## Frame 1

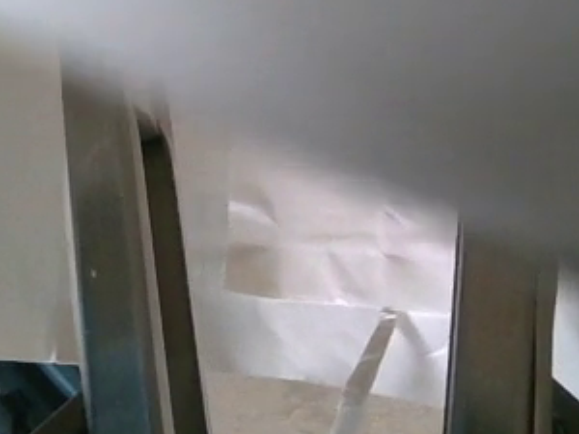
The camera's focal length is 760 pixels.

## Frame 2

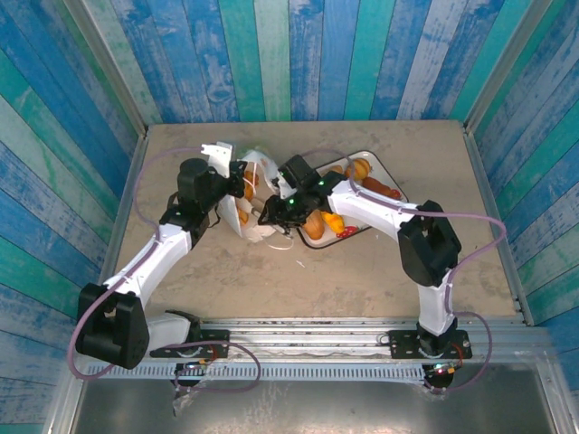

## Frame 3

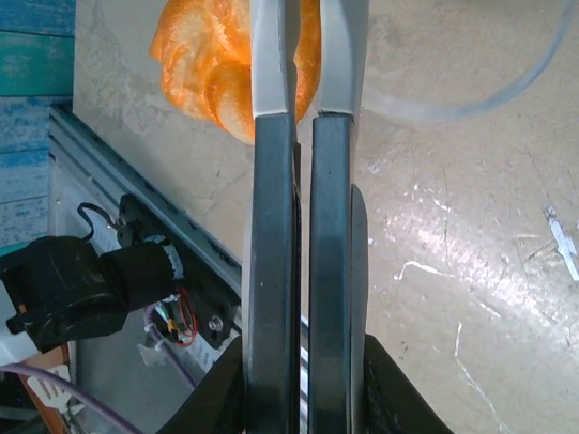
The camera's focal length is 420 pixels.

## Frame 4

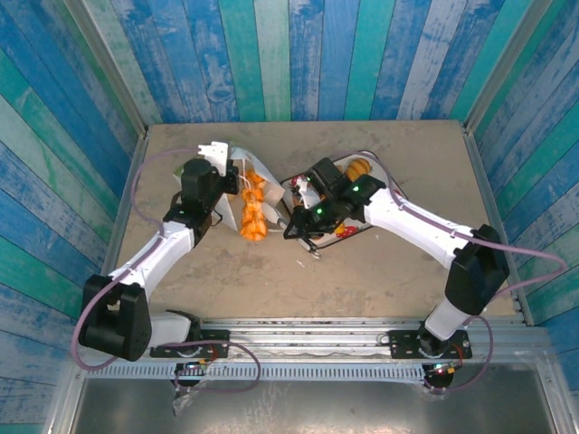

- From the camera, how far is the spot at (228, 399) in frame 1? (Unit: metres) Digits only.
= 0.31
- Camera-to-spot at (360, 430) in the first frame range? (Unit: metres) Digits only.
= 0.26
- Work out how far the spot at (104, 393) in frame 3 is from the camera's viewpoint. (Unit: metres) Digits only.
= 0.67
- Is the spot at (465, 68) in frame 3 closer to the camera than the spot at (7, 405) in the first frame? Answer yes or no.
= Yes.
